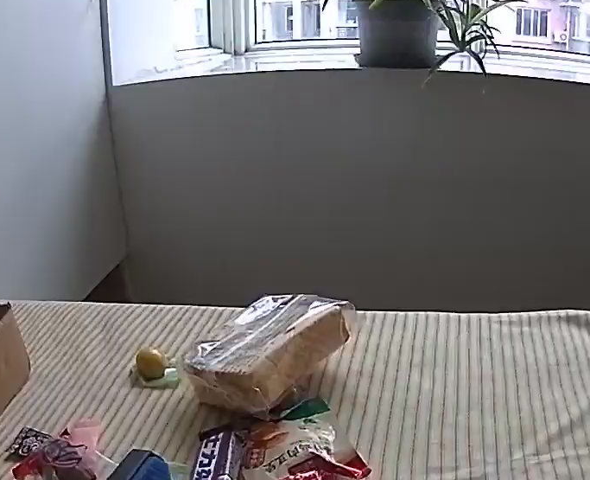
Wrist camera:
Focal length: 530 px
**How far apart are pixel 368,355 and pixel 364,182 in real space, point to point, in metres? No need to be exact. Just the number.**
0.49

**How far is pixel 237,282 located from pixel 472,112, in metres? No need to be exact. Just the number.**
0.51

**Estimate the distance between the camera and pixel 237,282. I need it in metres. No need to be exact. Just the number.**
0.97

